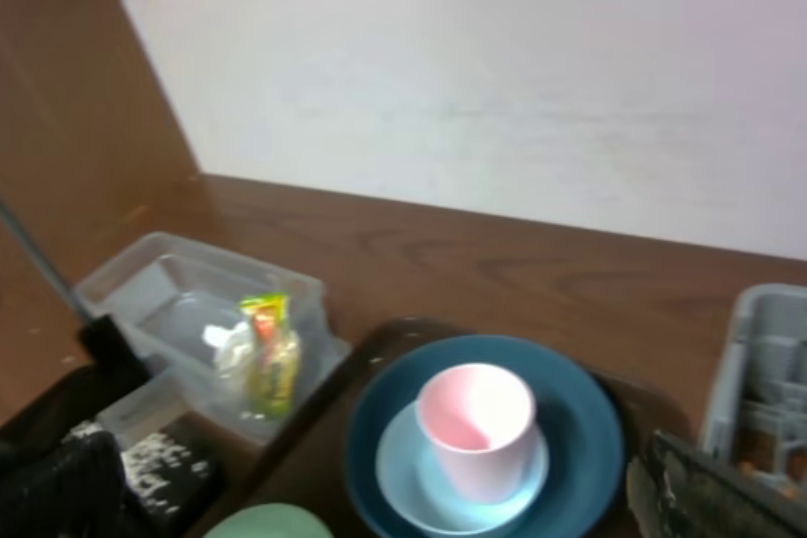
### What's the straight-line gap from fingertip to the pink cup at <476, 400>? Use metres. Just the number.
0.300

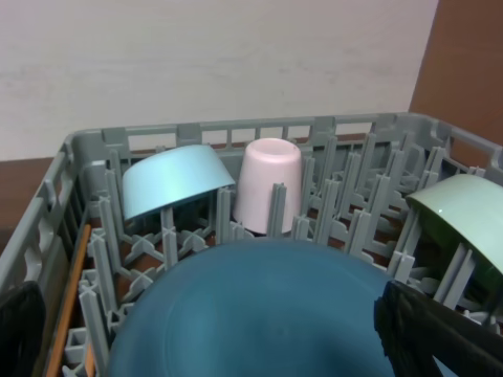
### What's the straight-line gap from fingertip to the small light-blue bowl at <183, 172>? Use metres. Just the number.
0.216

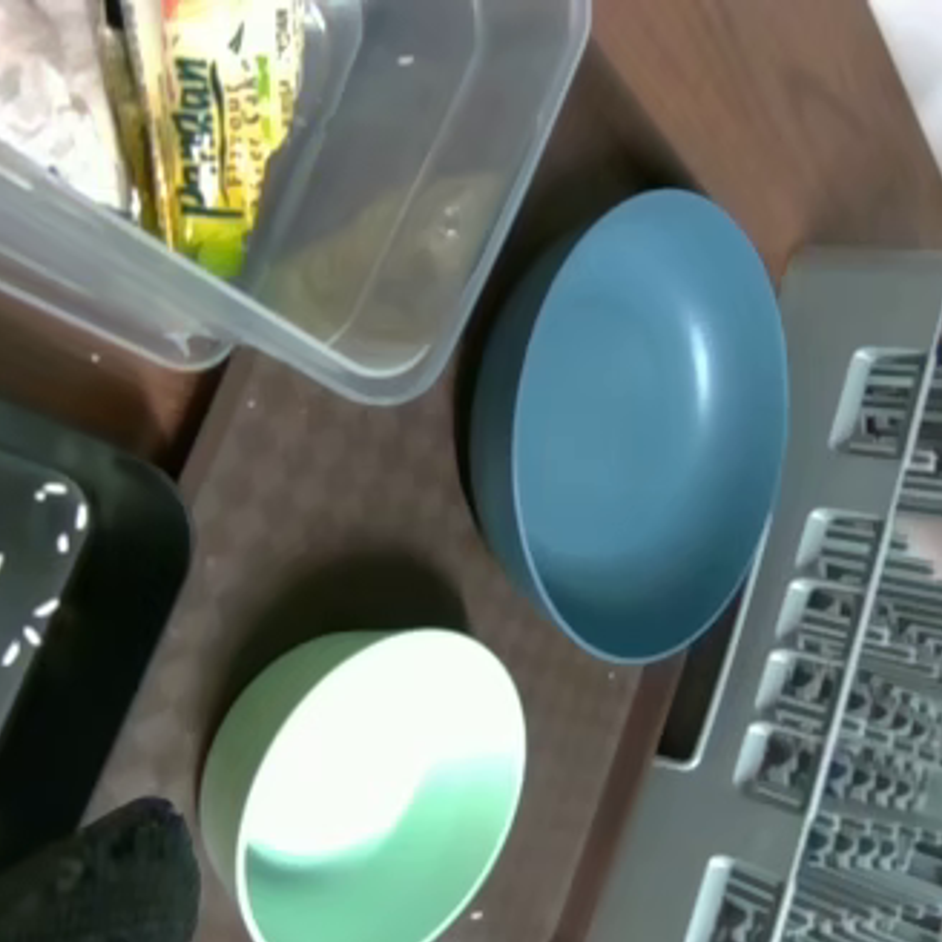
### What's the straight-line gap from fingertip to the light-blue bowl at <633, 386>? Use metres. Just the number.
0.366

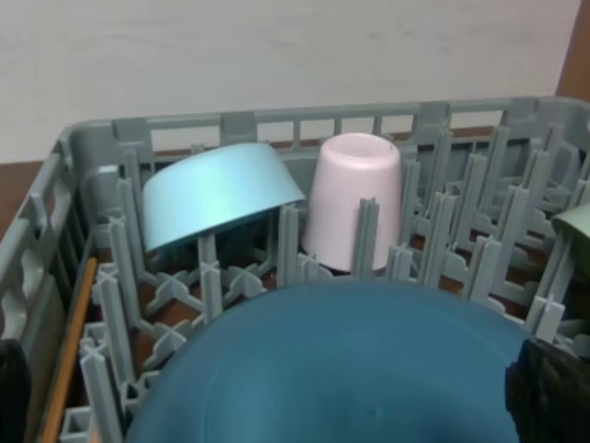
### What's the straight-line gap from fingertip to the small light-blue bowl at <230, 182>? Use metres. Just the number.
0.216

